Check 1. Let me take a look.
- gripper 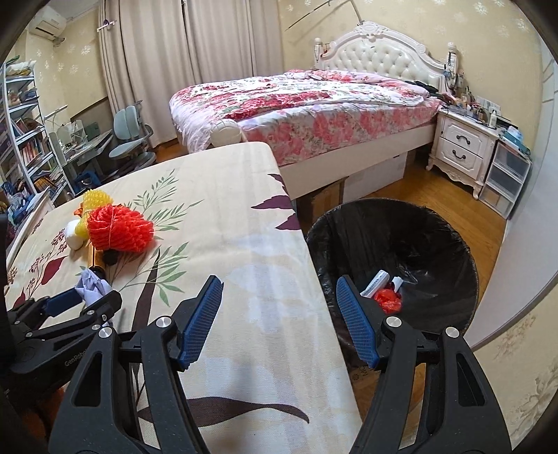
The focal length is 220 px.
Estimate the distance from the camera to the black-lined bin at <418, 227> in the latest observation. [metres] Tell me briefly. Looks like 0.33 m.
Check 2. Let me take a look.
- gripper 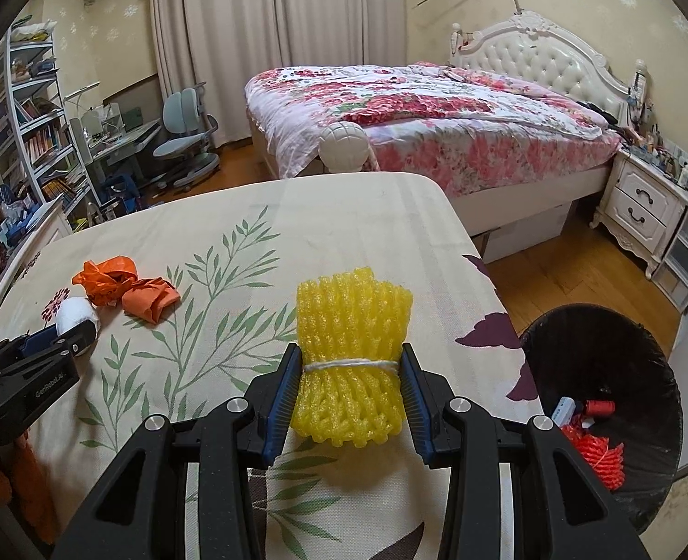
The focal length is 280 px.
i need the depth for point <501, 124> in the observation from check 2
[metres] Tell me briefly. Close to 0.62 m.
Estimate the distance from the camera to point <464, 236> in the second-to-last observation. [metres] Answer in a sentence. I'd say 0.93 m.
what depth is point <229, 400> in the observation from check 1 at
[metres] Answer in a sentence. It's about 0.10 m away.
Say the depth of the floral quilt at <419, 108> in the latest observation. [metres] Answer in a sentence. It's 0.57 m away.
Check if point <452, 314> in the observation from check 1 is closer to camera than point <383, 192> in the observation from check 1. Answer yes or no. Yes
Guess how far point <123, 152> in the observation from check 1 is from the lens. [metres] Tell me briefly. Maybe 1.71 m.
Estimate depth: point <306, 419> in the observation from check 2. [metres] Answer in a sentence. It's 0.10 m away.
